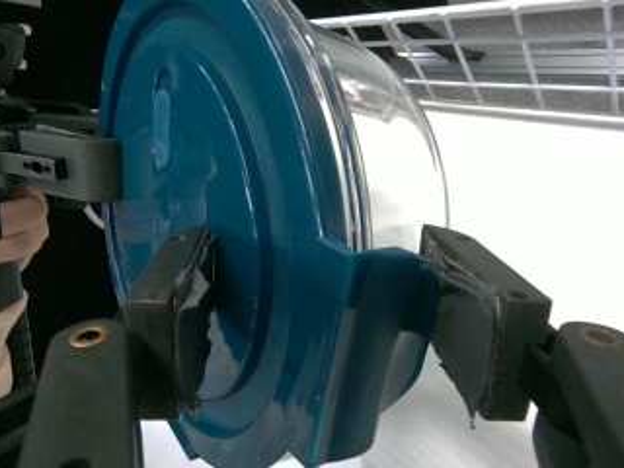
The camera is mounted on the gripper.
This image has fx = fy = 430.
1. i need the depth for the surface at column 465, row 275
Approx. 7.7 cm
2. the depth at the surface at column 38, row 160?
Approx. 15.0 cm
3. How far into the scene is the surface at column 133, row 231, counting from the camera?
Approx. 17.1 cm
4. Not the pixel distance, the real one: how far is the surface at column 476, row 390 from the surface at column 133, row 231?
Approx. 14.4 cm
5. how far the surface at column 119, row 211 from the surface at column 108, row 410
Approx. 14.8 cm
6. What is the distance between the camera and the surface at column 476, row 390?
Approx. 7.2 cm
